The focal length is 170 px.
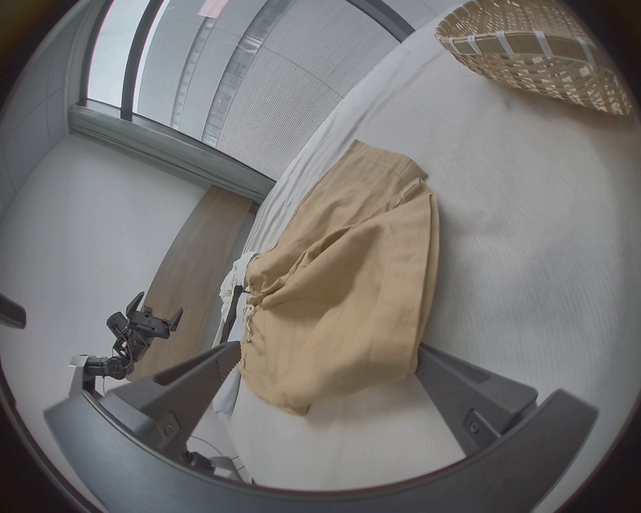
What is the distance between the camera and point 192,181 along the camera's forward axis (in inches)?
47.50

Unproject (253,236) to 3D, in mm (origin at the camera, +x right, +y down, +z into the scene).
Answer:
(-416, -130, 1041)

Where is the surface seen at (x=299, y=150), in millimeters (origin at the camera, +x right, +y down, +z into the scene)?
(-153, -801, 1173)

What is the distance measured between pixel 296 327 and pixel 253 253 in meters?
0.503

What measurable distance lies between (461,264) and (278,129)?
137.2cm

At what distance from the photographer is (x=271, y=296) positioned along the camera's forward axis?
0.948 ft

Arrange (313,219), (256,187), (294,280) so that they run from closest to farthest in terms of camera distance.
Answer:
(294,280), (313,219), (256,187)

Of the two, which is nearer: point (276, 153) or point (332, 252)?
point (332, 252)

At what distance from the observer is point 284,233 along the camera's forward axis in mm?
484

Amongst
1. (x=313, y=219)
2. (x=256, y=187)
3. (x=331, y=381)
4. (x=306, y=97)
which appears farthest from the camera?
(x=256, y=187)

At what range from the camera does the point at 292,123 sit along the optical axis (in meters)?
1.005

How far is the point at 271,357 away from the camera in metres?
0.270

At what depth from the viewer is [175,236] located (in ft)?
3.213

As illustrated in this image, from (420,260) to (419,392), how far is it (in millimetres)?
88

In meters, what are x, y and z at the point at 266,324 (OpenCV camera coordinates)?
(-0.106, 0.135, 0.327)

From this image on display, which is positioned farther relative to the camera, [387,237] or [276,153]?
[276,153]

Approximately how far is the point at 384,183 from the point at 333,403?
0.243 m

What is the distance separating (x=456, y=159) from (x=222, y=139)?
1.557 m

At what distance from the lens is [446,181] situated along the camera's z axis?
0.409ft

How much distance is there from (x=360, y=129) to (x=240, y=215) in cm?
122.0

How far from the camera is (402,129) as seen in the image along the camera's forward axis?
20.3 centimetres

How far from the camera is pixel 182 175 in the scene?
1134mm

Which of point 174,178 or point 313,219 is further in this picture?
point 174,178
